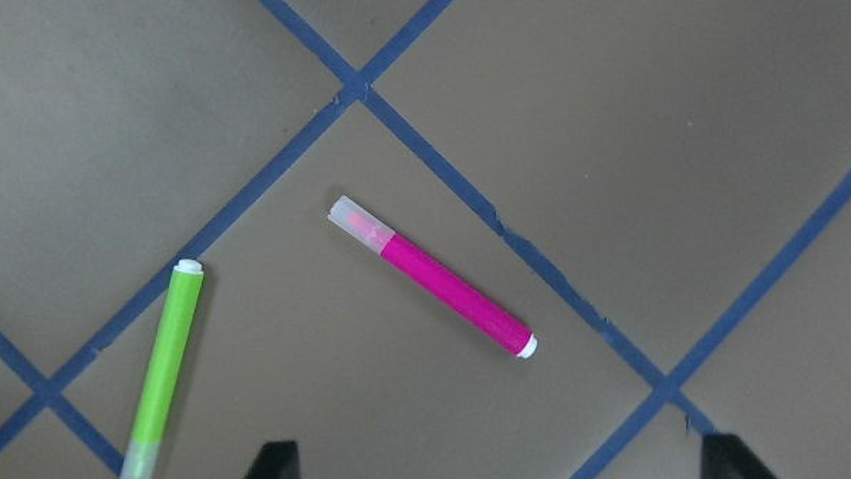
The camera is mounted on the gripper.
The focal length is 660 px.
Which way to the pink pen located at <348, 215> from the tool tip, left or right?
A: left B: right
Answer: A
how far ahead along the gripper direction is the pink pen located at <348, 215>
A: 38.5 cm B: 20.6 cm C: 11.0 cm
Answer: B
